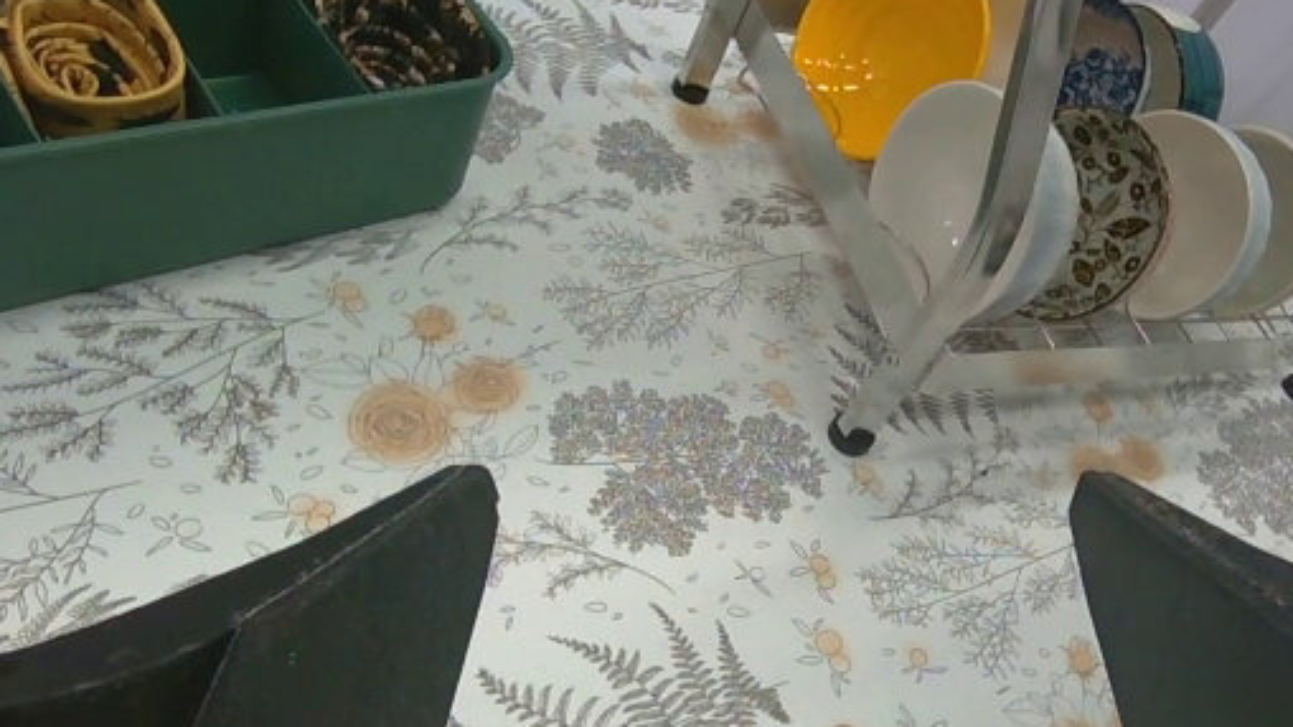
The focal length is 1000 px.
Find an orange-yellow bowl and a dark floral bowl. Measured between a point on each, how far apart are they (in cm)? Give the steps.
Orange-yellow bowl: at (887, 34), depth ≈ 56.7 cm
Dark floral bowl: at (1108, 207), depth ≈ 49.7 cm
Gap across the image ≈ 15.1 cm
Depth gap = 56.7 - 49.7 = 7.0 cm
Distance = √(gap across the image² + depth gap²) = √(15.1² + 7.0²) = 16.6 cm
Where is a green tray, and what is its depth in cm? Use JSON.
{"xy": [227, 186], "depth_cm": 38.0}
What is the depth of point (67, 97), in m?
0.352
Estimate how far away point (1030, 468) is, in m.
0.535
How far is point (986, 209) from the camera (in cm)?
38.9
